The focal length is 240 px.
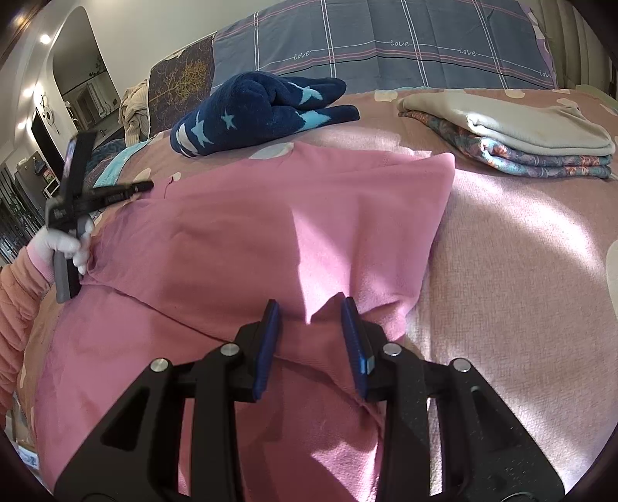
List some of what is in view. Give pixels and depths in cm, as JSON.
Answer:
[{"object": "pink garment", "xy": [270, 232], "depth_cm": 14.9}]

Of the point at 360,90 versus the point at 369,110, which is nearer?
the point at 369,110

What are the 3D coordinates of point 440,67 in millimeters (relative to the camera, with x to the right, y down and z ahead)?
(422, -577, 520)

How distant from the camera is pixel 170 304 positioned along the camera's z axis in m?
0.135

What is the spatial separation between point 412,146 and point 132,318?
26.7cm

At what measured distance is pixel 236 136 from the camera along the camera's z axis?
0.255 metres

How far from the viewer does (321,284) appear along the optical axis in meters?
0.117

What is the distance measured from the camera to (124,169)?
53.5 cm

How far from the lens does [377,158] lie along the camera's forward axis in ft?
0.589

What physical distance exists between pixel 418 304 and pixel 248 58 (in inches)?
41.81

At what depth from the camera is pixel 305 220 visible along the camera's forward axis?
0.480 feet

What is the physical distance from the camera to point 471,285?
9.2cm

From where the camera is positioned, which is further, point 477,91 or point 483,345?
point 477,91

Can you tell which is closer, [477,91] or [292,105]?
[292,105]

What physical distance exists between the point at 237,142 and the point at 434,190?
24.0cm

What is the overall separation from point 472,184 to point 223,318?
182 mm

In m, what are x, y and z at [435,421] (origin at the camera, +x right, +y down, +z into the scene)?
(0.049, 0.070, 0.064)

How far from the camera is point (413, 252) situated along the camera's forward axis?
111 millimetres
